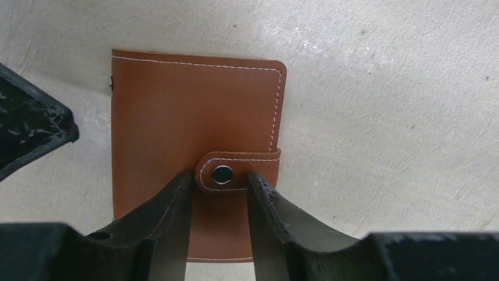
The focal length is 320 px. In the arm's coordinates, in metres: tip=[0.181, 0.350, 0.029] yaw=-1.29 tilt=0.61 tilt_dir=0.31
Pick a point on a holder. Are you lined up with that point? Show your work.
Holder: at (193, 115)
Going straight down, the gripper lands at: (220, 183)
Gap right in the image ≈ -0.011 m
Gap up in the image ≈ 0.032 m
Image right, in the arm's axes = (cos(yaw), sin(yaw)) = (cos(-1.29), sin(-1.29)) = (0.277, -0.961)
Image up, in the arm's axes = (-sin(yaw), cos(yaw)) = (0.961, 0.277)
Move = gap right × image right + gap up × image up = -0.011 × (0.277, -0.961) + 0.032 × (0.961, 0.277) = (0.028, 0.019) m
Goal = tip + move = (0.181, 0.350) + (0.028, 0.019) = (0.209, 0.369) m
Length of the move = √(0.028² + 0.019²) = 0.034 m
Lined up (within 0.02 m)? 0.034 ≥ 0.02, so no
